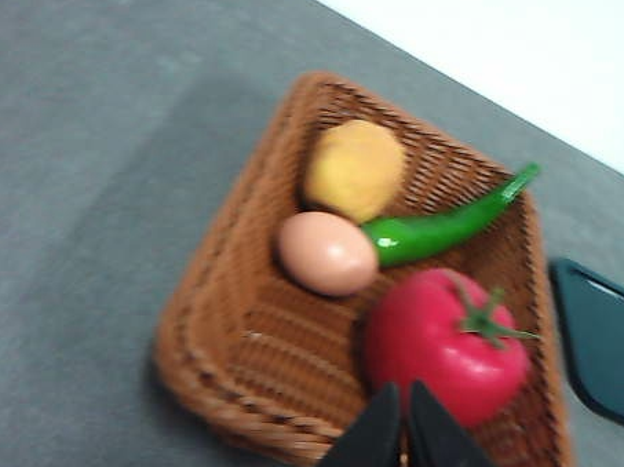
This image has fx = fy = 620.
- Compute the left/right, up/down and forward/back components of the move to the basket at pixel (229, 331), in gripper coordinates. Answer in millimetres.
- Left by 85 millimetres, then down by 71 millimetres, then forward by 163 millimetres.
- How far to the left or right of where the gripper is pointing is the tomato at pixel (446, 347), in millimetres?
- Right by 19 millimetres.
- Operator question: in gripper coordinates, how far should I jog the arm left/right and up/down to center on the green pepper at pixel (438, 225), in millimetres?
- Right by 22 millimetres, then down by 60 millimetres.
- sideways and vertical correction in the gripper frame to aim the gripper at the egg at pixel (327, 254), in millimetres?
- Left by 43 millimetres, then down by 49 millimetres.
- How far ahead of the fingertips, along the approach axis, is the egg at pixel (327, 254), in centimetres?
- About 21.0 centimetres.
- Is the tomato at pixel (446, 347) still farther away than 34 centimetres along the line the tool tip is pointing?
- No.
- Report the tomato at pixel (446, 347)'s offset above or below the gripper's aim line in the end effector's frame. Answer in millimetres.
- Down by 72 millimetres.
